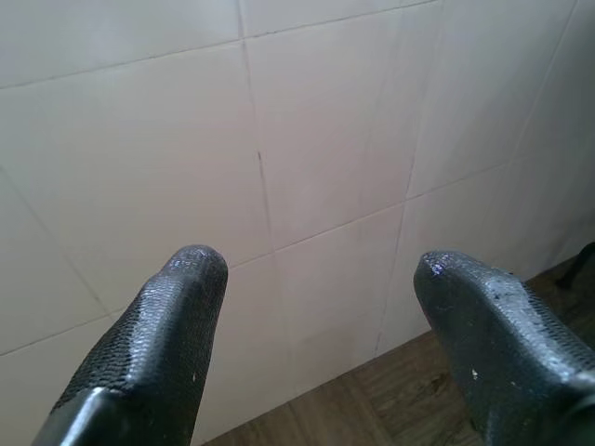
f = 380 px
Please tell me the depth of the point at x=210, y=76 as seen from the camera. Use mm. Tell me briefly. I'd estimate 307 millimetres.
What is the Euclidean distance between the point at x=314, y=190 and the point at x=210, y=76, in mm? Tell me briefly. Approximately 182 millimetres.
Work out how much farther the point at x=532, y=151 lies from the camera than the point at x=314, y=190 does. Use mm. Tell me briefly. By about 159 millimetres.
camera to the point at x=9, y=221 distance pls
Use mm. Tell me briefly. Looks like 312 millimetres.
